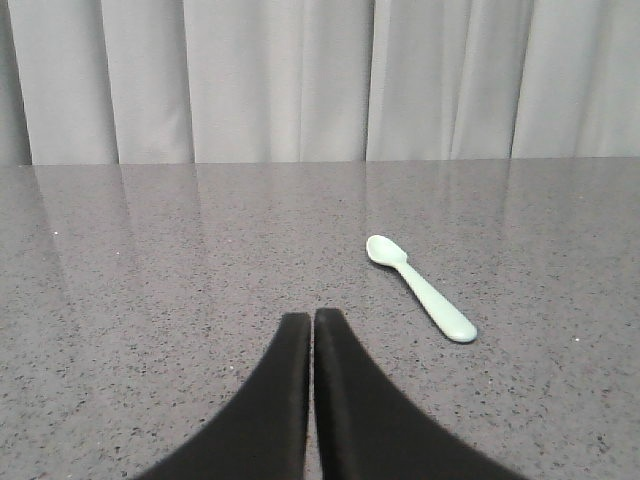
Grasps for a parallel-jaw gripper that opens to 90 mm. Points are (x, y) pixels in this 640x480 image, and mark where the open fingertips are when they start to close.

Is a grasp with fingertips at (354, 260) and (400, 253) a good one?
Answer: No

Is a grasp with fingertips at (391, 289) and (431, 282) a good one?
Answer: Yes

